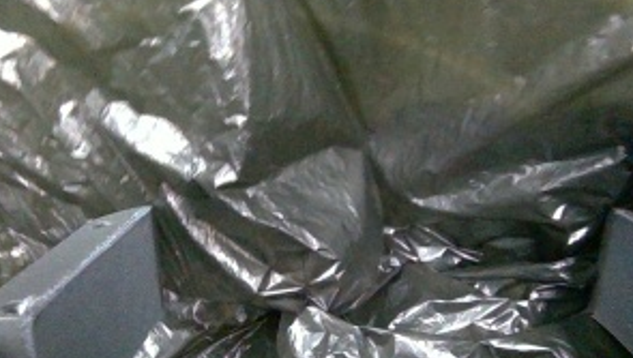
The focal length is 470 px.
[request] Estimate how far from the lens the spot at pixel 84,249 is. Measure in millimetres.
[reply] 77mm
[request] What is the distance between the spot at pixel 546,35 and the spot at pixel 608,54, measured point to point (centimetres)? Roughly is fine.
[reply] 1cm
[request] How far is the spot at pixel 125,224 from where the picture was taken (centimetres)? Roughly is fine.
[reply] 9cm
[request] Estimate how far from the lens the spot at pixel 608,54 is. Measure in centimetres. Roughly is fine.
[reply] 8cm
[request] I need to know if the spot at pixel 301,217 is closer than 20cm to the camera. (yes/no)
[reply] Yes
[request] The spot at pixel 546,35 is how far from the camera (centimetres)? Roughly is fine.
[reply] 8cm
